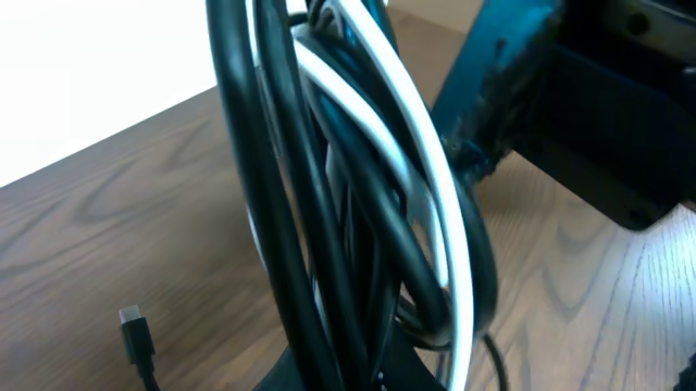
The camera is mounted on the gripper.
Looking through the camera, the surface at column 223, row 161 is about 453 mm away.
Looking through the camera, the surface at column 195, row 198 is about 408 mm away.
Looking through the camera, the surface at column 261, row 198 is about 53 mm away.
